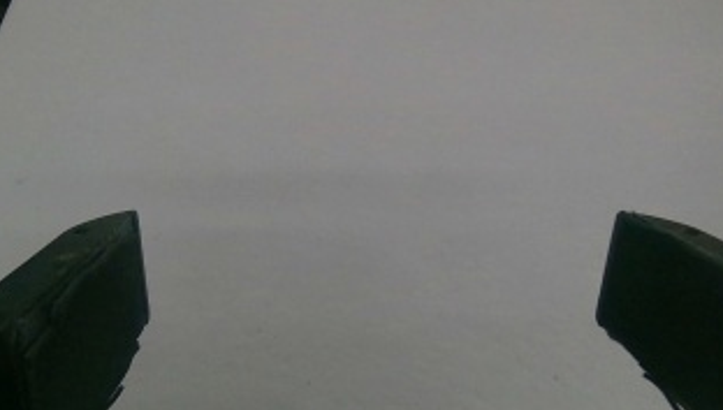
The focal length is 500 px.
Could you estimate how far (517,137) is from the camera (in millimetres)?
217

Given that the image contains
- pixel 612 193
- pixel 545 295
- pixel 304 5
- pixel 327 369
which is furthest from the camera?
pixel 304 5

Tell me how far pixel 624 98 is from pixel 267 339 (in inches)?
7.44

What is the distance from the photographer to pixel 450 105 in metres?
0.224

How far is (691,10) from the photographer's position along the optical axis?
0.295 meters

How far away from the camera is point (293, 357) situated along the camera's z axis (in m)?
0.156

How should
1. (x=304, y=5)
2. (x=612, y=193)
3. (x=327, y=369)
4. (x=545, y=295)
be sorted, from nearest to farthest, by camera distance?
(x=327, y=369), (x=545, y=295), (x=612, y=193), (x=304, y=5)

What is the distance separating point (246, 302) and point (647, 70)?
216 mm

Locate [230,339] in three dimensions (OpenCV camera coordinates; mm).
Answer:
(-42, 43, 157)

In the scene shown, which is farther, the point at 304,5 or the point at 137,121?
the point at 304,5

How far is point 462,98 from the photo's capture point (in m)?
0.226

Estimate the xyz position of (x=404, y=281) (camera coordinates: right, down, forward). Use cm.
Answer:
(1.4, 2.7, 17.7)

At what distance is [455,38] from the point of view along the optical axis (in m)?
0.249

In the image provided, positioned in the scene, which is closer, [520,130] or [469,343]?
[469,343]

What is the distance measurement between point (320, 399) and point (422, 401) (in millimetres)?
31

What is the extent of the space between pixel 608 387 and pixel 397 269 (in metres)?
0.076

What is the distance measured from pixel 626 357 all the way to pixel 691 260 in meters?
0.104

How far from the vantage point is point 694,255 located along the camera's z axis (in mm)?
81

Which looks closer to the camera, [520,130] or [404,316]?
[404,316]

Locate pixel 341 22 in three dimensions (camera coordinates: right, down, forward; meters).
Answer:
(-0.010, -0.088, 0.247)

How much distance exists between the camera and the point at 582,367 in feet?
0.545

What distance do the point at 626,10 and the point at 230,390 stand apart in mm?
278

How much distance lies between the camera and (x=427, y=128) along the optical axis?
21.6 centimetres
